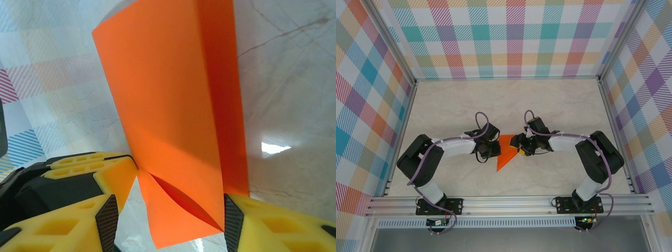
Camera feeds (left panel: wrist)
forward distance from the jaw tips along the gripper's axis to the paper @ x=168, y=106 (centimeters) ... 3.6
